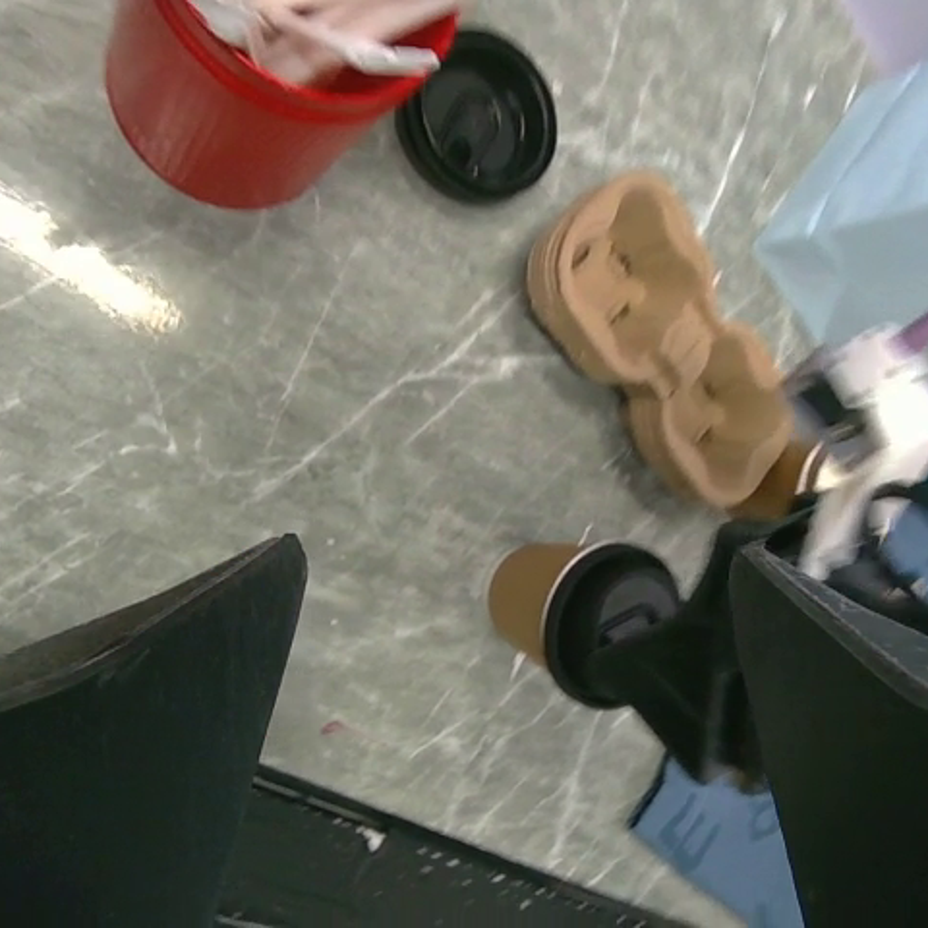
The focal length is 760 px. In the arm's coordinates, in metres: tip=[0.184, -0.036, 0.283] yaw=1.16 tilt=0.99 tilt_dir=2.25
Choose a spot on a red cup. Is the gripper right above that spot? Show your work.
Red cup: at (234, 136)
Spot straight below the gripper: (214, 480)
Offset right in the image ≈ -0.011 m (measured parallel to the ground, though from here the point appears right of the landing spot)
Offset up in the image ≈ 0.138 m
Image right, in the arm's axes = (cos(yaw), sin(yaw)) = (cos(1.16), sin(1.16)) = (0.399, 0.917)
Image up, in the arm's axes = (-sin(yaw), cos(yaw)) = (-0.917, 0.399)
Move = offset right * image right + offset up * image up = -0.011 * (0.399, 0.917) + 0.138 * (-0.917, 0.399) = (-0.131, 0.045) m
Target = tip + move = (0.184, -0.036) + (-0.131, 0.045) = (0.053, 0.009) m
Distance to move = sqrt((-0.131)^2 + 0.045^2) = 0.139 m
Lined up (within 0.02 m)? 0.139 >= 0.02, so no
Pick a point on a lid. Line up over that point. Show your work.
Lid: at (476, 130)
Spot straight below the gripper: (214, 480)
Offset right in the image ≈ 0.136 m
Offset up in the image ≈ 0.197 m
Image right, in the arm's axes = (cos(yaw), sin(yaw)) = (cos(1.16), sin(1.16)) = (0.399, 0.917)
Image up, in the arm's axes = (-sin(yaw), cos(yaw)) = (-0.917, 0.399)
Move = offset right * image right + offset up * image up = 0.136 * (0.399, 0.917) + 0.197 * (-0.917, 0.399) = (-0.126, 0.203) m
Target = tip + move = (0.184, -0.036) + (-0.126, 0.203) = (0.058, 0.167) m
Distance to move = sqrt((-0.126)^2 + 0.203^2) = 0.239 m
Lined up before the move (within 0.02 m)? 0.239 >= 0.02, so no
